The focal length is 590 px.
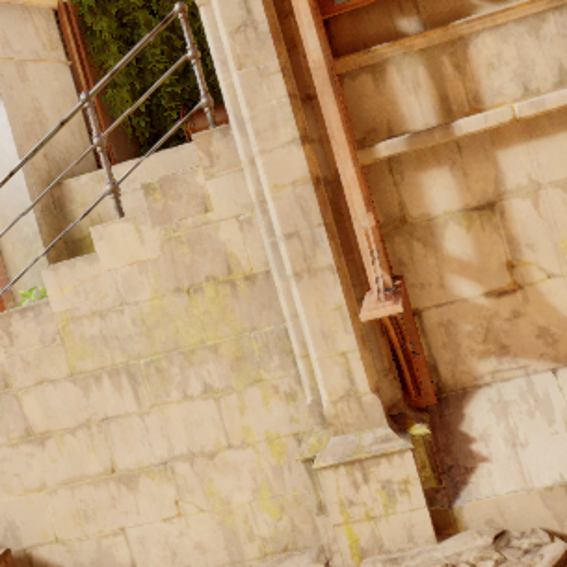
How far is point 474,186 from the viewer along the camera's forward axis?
13.2 feet

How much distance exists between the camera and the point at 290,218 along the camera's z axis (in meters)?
3.92

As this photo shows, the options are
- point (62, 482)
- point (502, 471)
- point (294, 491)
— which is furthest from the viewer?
point (62, 482)

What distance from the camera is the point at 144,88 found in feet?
27.1

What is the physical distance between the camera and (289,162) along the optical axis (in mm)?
3861

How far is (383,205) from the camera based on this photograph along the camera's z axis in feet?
13.6

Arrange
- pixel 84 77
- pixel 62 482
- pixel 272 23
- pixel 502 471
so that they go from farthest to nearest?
pixel 84 77, pixel 62 482, pixel 502 471, pixel 272 23

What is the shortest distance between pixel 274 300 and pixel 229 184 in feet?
2.90

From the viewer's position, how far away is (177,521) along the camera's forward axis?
4775 millimetres

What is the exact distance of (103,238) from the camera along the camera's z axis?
450cm

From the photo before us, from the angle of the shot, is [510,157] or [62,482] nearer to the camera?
[510,157]

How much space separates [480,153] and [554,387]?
1.68m

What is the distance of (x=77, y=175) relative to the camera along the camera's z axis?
7.45 metres

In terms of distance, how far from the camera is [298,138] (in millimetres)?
3818

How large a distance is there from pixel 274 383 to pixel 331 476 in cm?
76

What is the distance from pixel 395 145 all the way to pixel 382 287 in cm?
107

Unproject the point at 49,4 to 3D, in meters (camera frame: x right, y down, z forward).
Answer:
(-2.96, -3.57, 7.35)

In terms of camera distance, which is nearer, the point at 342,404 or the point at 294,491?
the point at 342,404

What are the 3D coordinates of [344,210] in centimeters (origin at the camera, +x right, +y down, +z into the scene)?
(43, -51, 402)

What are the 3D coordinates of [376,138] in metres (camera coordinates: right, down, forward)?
(0.67, -1.04, 4.08)

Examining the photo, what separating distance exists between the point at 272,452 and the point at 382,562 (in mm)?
1025

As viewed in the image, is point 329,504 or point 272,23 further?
point 329,504

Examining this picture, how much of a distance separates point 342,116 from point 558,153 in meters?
1.53
